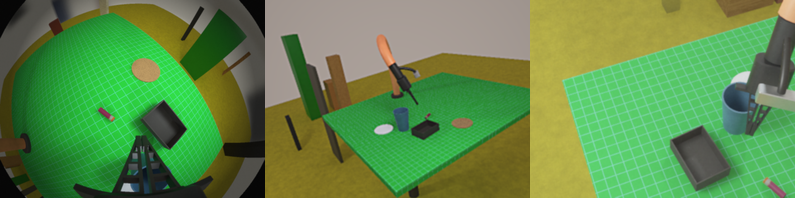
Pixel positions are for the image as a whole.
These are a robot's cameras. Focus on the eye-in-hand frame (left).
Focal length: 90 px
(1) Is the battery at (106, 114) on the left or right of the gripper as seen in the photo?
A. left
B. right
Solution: A
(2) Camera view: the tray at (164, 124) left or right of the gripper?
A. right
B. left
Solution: A
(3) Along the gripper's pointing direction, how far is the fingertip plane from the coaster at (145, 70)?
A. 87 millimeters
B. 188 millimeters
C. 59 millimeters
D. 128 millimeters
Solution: B
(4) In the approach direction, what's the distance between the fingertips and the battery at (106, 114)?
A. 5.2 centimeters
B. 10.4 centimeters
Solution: B
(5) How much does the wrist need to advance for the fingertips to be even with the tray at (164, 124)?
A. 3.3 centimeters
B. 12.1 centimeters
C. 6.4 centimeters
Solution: B
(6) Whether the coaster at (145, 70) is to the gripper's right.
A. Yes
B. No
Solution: A
